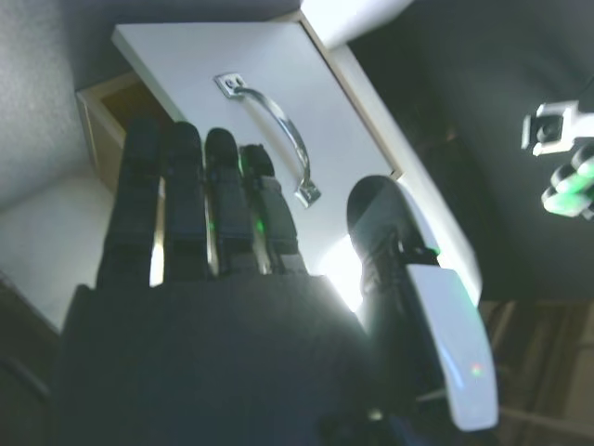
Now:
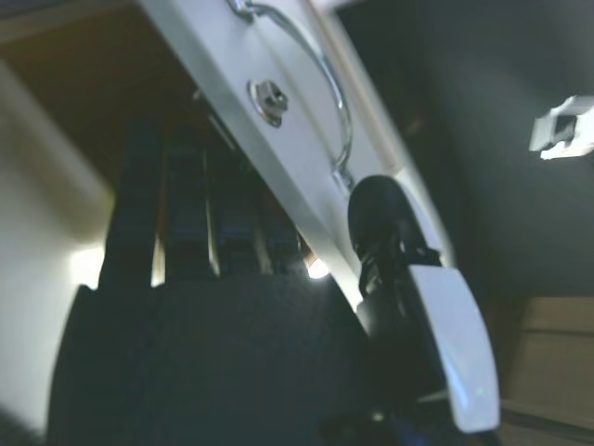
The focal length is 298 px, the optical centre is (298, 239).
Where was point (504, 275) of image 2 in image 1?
[539, 281]
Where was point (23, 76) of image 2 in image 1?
[119, 112]
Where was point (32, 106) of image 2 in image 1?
[124, 132]
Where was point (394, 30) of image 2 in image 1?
[412, 50]
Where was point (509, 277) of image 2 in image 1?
[544, 283]
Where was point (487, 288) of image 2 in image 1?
[523, 295]
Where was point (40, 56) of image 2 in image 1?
[129, 98]
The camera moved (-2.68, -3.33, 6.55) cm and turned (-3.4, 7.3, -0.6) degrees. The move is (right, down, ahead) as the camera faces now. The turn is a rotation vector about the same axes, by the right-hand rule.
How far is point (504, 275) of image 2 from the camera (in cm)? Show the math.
Same point in image 1: (539, 281)
Lens distortion: too large to triangulate
Depth ~ 95.0 cm
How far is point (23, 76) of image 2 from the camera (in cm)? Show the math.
Same point in image 1: (119, 112)
Lens distortion: too large to triangulate
Depth ~ 17.0 cm
